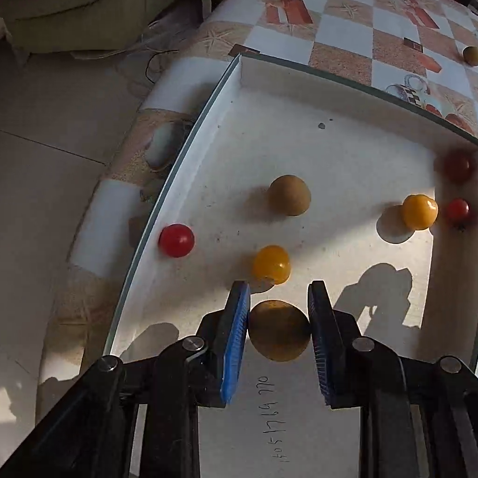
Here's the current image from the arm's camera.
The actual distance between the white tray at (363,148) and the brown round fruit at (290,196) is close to 8.3 cm.
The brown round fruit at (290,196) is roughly 2.6 cm across.
